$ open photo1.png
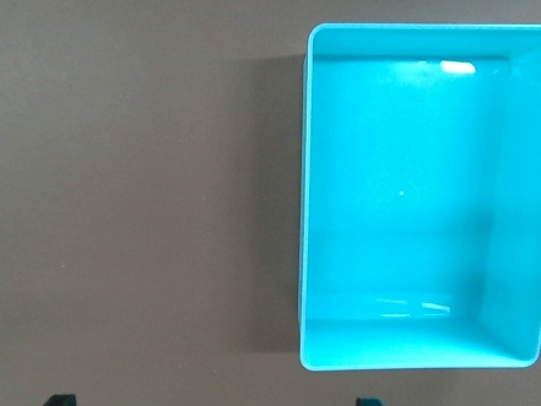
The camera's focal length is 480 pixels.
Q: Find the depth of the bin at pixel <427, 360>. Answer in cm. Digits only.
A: 46.8
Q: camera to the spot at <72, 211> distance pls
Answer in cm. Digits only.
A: 51.9
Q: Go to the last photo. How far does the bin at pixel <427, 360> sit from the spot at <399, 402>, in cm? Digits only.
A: 14.8
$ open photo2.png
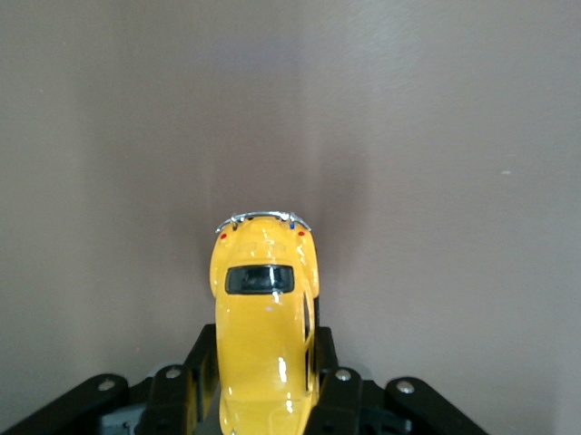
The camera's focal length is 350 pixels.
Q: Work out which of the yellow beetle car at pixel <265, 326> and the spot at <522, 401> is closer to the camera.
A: yellow beetle car at pixel <265, 326>
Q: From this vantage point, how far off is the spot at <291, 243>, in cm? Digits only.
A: 14.3
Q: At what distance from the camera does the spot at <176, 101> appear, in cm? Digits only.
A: 17.3
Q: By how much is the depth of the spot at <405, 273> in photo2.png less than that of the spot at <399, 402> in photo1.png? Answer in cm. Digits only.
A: 40.2
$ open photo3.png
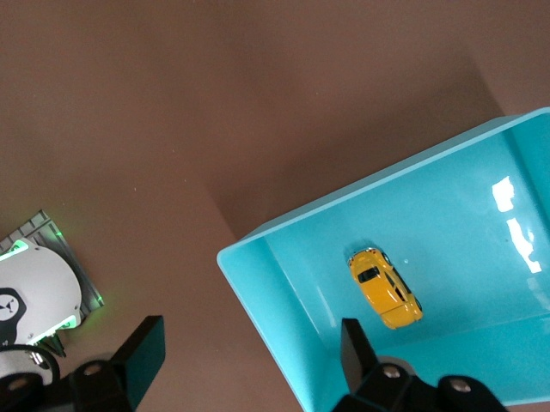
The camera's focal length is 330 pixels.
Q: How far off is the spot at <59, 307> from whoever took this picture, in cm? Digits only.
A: 56.9
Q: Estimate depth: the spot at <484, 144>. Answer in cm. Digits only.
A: 33.3
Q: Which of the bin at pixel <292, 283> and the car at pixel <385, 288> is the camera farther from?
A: bin
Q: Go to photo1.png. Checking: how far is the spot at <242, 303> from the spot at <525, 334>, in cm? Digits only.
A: 30.2
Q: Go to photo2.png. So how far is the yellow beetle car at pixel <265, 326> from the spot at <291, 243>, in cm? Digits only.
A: 3.4
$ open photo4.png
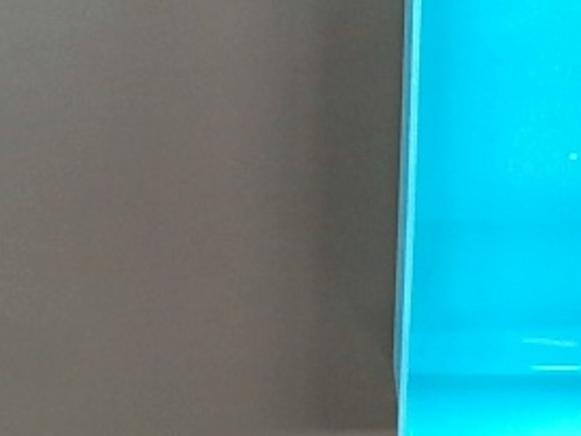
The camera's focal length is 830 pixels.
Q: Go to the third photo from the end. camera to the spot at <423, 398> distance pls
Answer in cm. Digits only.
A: 10.2
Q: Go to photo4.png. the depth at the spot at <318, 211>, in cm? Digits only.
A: 53.7
